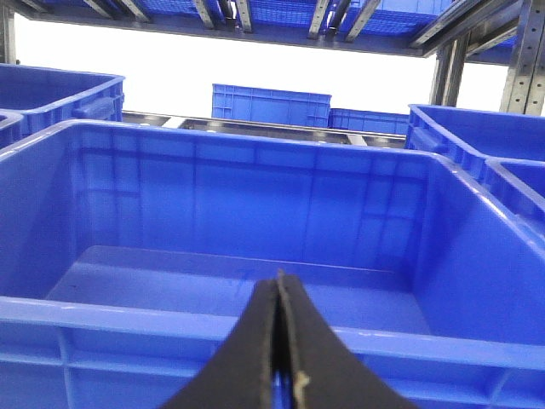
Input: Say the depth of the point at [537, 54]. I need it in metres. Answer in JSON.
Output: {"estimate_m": 1.26}
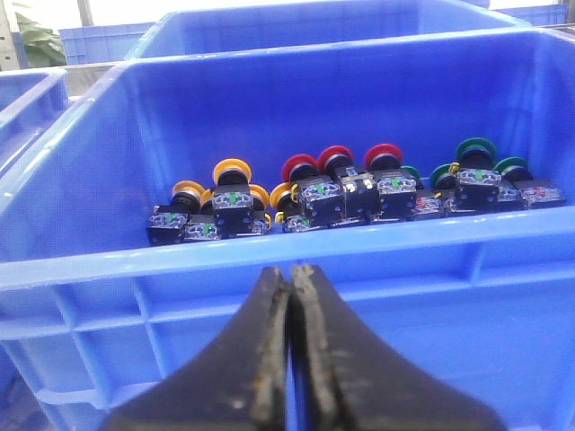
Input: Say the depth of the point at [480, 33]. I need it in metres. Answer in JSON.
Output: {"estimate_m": 0.44}
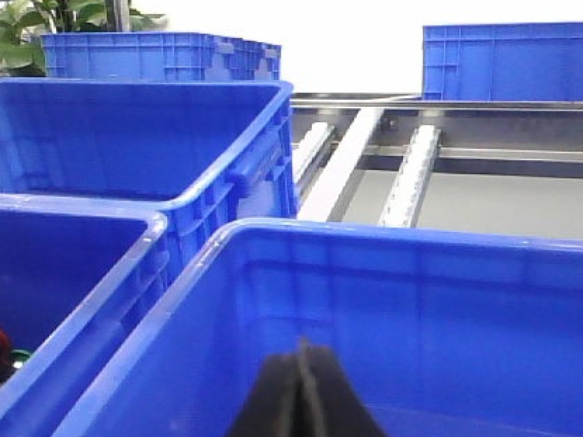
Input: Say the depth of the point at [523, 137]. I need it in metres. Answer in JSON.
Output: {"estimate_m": 1.08}
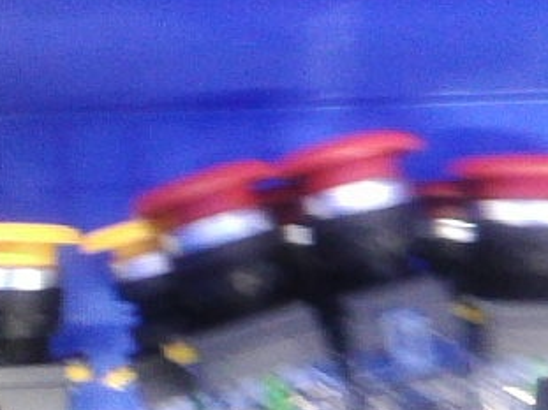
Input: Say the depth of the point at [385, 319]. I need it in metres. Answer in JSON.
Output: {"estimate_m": 0.21}
